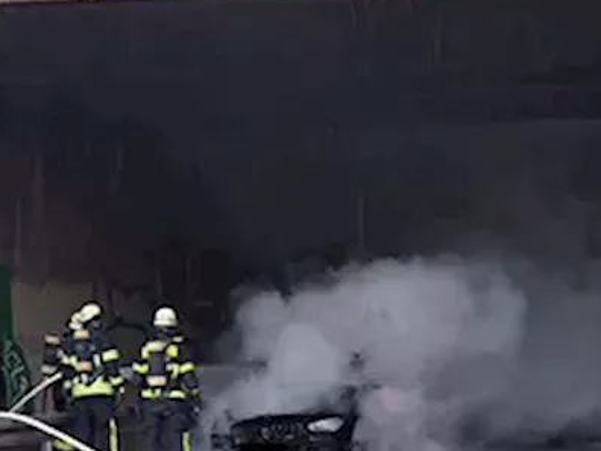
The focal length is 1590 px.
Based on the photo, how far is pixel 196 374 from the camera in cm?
1908

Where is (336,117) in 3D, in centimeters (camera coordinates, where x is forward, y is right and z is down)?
(2519, 57, -169)

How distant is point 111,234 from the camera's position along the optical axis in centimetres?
2592

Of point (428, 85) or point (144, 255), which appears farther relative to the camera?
point (144, 255)

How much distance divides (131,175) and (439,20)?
380 inches

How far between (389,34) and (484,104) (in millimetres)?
4655

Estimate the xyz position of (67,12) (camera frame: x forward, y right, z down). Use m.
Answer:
(16.88, -2.41, -2.20)

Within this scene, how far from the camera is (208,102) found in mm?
23806

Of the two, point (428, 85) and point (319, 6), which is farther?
point (428, 85)

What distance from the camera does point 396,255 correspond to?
2784 cm

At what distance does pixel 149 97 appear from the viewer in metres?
23.4

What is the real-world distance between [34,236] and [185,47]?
4.88 metres

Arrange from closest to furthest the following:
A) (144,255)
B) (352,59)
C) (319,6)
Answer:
(319,6)
(352,59)
(144,255)

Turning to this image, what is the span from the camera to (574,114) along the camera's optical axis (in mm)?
23872

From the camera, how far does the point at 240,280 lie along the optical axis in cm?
2878

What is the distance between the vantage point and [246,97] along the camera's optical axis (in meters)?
23.5

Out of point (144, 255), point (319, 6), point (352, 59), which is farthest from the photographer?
point (144, 255)

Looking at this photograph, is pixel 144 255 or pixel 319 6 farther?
pixel 144 255

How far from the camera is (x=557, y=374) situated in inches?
974

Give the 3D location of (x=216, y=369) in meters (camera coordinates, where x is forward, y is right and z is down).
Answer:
(20.04, -1.05, 1.81)

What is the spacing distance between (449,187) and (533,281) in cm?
446

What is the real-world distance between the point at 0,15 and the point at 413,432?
7.36m

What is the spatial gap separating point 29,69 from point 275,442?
5.87 meters
